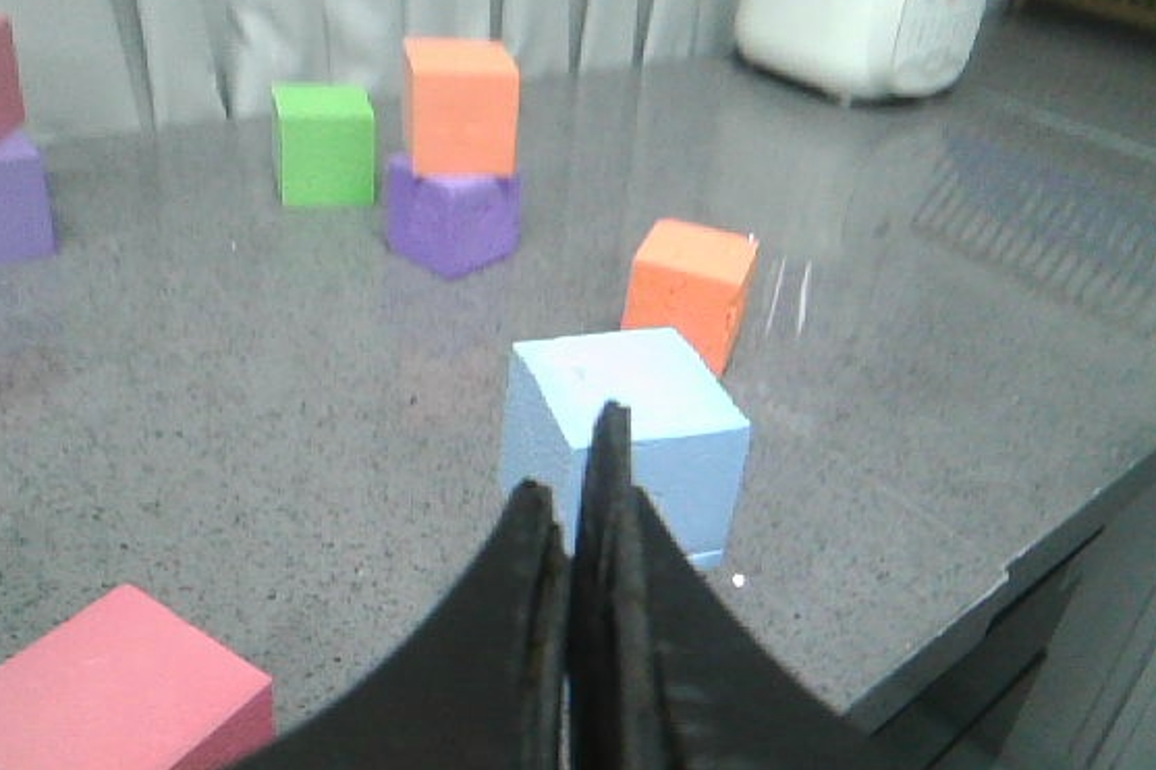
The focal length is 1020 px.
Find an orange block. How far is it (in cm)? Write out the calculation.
Pixel: (692, 279)
Edges: (631, 282), (744, 307)
Size in the image = √((744 - 631)² + (307 - 282)²) = 116 px
Actual size ≈ 6.1 cm
Distance from the camera = focal length × actual size / size in the image = 1020 × 6.1 / 116 = 53.6 cm
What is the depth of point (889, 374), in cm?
58.2
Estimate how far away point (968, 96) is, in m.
1.10
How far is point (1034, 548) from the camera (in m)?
0.47
